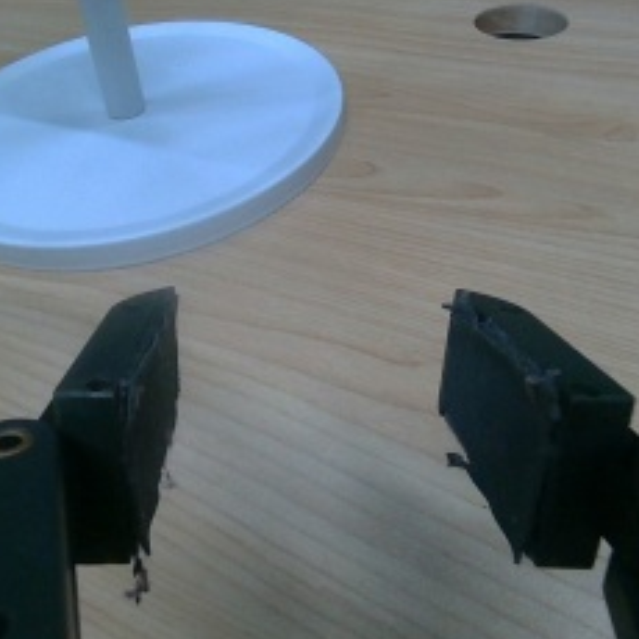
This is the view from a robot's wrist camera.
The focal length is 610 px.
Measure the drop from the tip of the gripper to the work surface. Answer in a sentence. The fingertips are 6.4 cm off the work surface.
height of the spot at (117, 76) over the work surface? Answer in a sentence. Relative to the work surface, the height of the spot at (117, 76) is 3.0 cm.
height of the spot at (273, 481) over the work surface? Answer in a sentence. Relative to the work surface, the height of the spot at (273, 481) is 0.0 cm.
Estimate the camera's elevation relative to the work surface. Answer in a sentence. The camera is 15.0 cm above the work surface.
